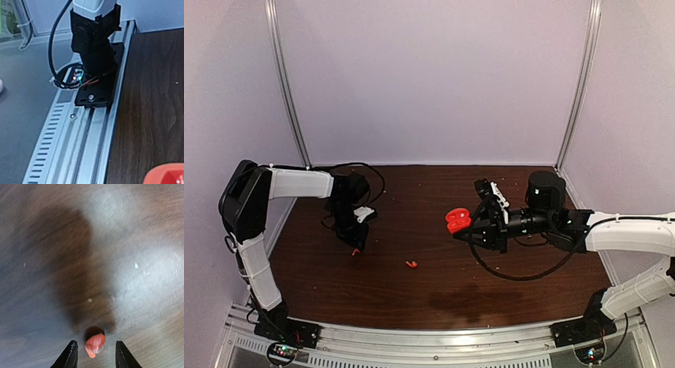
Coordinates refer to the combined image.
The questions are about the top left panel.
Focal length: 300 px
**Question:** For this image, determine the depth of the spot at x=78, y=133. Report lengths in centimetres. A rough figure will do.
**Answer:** 49 cm.

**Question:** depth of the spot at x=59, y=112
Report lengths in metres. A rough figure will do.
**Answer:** 0.55 m.

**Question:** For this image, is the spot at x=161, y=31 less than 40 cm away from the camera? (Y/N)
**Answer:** N.

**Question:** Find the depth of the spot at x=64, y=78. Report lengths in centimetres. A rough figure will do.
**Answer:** 63 cm.

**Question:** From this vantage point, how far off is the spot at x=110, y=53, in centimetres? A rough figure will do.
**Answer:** 57 cm.

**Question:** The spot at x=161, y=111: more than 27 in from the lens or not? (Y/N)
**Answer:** N.

